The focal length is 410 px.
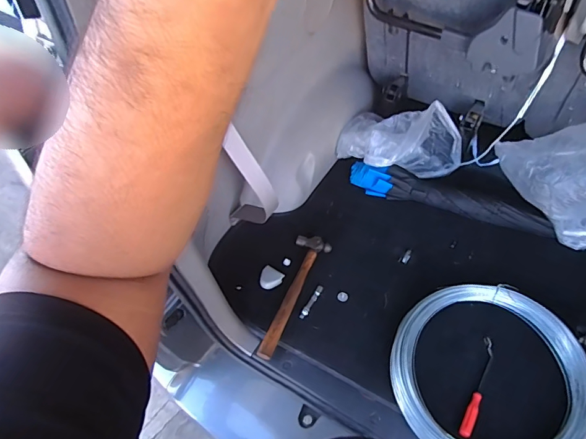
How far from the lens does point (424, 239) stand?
109.3 cm

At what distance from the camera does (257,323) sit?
3.311ft

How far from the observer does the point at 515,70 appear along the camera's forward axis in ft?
2.92

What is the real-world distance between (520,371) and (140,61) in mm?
958

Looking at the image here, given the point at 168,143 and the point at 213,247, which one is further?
the point at 213,247

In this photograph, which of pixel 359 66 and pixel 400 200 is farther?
pixel 359 66

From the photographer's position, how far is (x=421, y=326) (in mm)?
897

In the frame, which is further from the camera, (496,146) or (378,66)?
(378,66)

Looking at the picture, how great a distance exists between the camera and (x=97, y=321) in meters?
0.24

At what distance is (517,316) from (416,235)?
32.5cm

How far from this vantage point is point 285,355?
94.2 cm

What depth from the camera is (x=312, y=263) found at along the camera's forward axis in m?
1.05

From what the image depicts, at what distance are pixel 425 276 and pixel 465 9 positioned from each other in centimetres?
62.6

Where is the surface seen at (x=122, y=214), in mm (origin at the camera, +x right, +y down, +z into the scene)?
(-86, -1, 217)

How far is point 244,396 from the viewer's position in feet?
5.96

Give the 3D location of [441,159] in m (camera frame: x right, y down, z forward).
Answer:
(0.445, -0.175, 1.216)

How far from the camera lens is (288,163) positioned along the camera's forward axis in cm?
115.9

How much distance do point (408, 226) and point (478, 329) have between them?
13.24 inches

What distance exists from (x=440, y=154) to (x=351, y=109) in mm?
303

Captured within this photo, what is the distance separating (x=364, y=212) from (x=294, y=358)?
1.493ft

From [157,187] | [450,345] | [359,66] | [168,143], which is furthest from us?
[359,66]

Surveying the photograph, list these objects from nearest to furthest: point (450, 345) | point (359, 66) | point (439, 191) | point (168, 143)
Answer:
point (168, 143) < point (450, 345) < point (439, 191) < point (359, 66)

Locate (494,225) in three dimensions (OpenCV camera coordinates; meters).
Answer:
(0.540, 0.018, 1.063)
